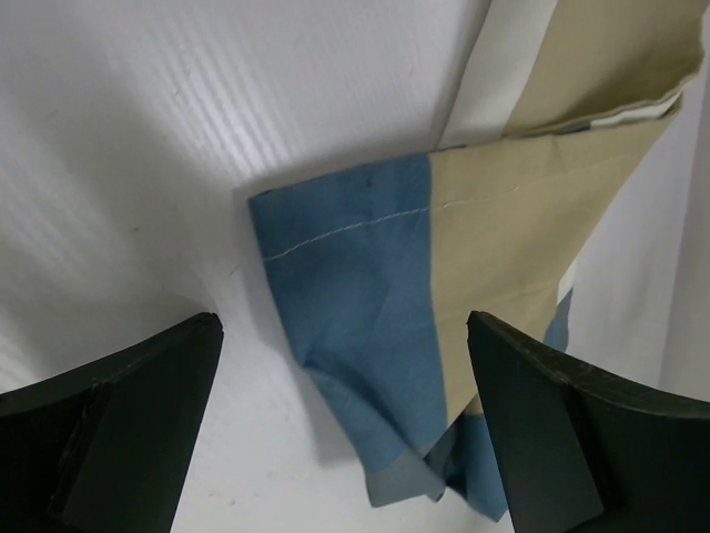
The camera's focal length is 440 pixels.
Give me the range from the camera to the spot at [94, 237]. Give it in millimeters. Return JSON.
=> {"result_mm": 118}
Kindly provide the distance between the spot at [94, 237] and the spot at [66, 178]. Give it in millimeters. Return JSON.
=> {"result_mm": 17}
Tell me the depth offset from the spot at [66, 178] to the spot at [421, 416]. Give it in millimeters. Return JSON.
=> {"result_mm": 87}
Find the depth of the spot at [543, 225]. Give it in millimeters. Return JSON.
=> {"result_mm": 199}
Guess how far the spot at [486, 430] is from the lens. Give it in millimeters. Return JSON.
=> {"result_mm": 235}
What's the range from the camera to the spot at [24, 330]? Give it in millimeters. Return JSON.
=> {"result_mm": 116}
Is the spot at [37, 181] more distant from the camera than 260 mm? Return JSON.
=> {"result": false}
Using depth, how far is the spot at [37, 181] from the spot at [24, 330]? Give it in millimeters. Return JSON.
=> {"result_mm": 41}
